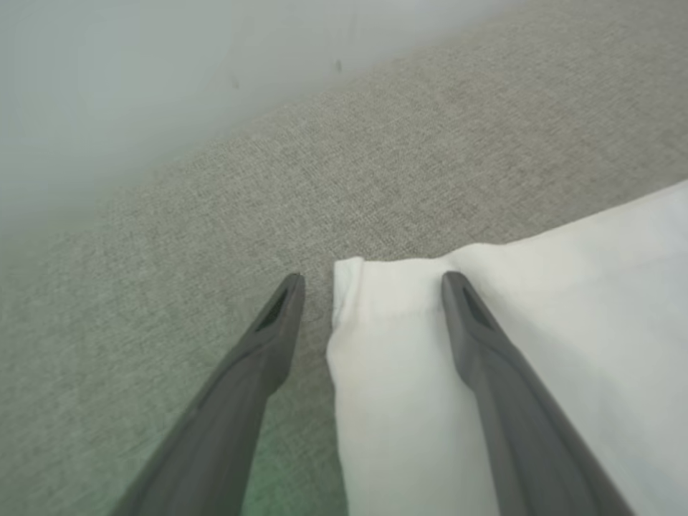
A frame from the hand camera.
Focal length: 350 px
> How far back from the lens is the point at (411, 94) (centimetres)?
15 centimetres
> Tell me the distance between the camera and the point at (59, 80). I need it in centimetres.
21 centimetres
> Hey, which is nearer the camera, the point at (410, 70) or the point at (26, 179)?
the point at (410, 70)
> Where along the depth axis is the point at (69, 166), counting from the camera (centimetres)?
24 centimetres
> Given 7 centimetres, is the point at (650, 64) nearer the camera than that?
no
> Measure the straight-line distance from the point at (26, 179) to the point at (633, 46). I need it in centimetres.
35 centimetres
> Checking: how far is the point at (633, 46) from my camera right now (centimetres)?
15 centimetres
